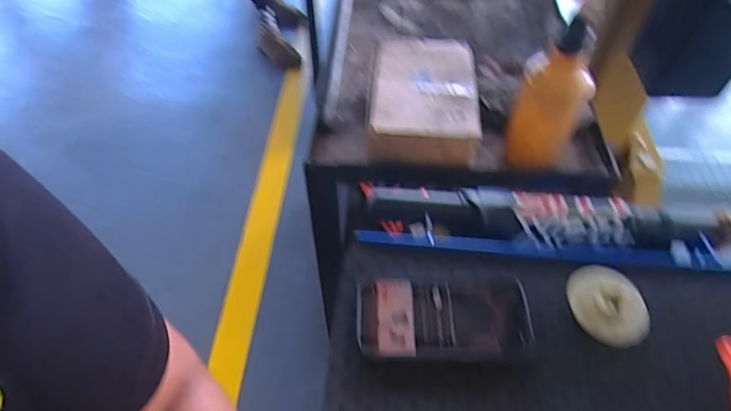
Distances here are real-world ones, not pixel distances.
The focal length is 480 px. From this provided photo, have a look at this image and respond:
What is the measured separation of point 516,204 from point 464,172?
0.523 ft

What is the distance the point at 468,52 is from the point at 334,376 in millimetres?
619

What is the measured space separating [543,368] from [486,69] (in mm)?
636

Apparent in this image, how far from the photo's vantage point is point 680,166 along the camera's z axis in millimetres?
1881

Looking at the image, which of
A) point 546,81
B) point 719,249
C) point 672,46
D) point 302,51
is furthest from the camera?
point 302,51

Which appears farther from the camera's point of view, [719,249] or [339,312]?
[719,249]

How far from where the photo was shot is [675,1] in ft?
3.435

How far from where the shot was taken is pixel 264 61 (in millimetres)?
2460

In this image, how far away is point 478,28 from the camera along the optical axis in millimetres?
1030

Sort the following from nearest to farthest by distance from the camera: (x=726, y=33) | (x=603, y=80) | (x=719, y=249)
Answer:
(x=719, y=249) < (x=726, y=33) < (x=603, y=80)

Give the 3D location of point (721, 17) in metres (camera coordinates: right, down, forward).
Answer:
(0.673, -0.356, 0.917)

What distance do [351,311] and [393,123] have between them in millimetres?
316

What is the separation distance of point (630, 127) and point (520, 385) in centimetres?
133.5

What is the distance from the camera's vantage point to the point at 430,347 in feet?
1.346

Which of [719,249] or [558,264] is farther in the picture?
[719,249]

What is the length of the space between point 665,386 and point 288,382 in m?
1.353

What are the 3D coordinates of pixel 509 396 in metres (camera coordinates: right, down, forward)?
(0.117, 0.154, 0.393)

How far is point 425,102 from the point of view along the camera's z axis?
716 millimetres

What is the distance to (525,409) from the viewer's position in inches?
15.25

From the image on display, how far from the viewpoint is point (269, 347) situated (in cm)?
162.6

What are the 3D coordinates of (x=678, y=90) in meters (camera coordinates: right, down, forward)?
(0.694, -0.256, 1.076)

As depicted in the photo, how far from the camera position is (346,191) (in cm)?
72.4
